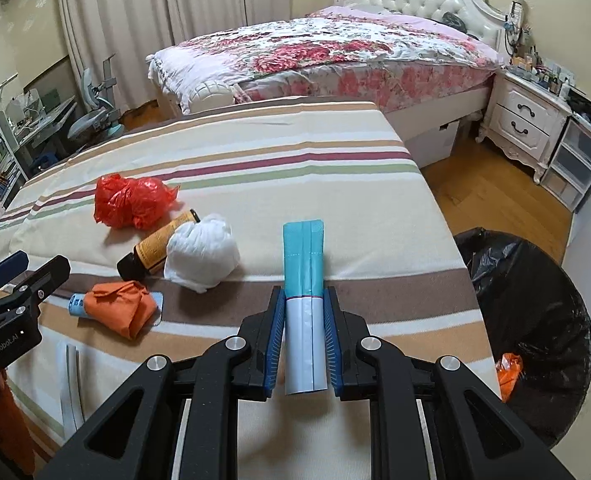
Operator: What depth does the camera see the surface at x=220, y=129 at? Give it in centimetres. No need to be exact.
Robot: 28
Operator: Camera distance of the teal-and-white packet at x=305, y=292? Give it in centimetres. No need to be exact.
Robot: 12
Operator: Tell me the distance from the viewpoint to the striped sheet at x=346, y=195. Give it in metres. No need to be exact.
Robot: 0.19
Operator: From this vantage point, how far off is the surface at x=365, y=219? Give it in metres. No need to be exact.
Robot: 0.18
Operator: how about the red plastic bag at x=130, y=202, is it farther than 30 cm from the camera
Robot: no
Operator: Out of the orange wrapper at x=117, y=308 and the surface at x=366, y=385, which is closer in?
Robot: surface at x=366, y=385
